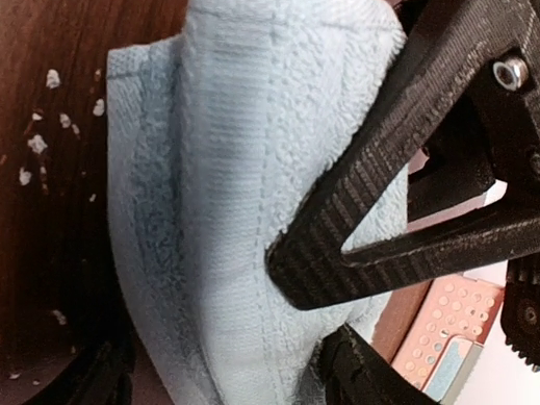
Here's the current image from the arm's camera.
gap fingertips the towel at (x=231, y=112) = 0.07 meters
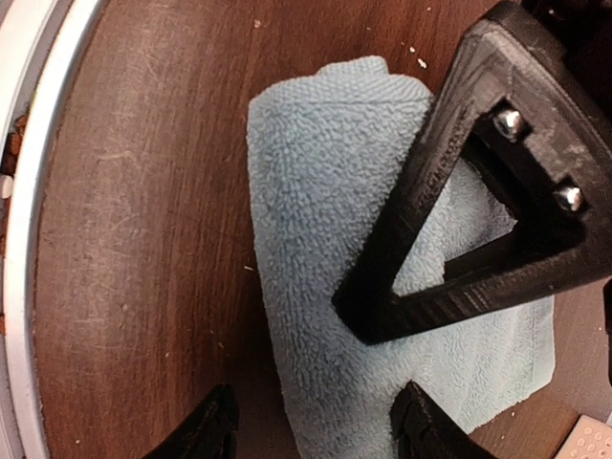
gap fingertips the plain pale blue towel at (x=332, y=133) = 0.08 meters
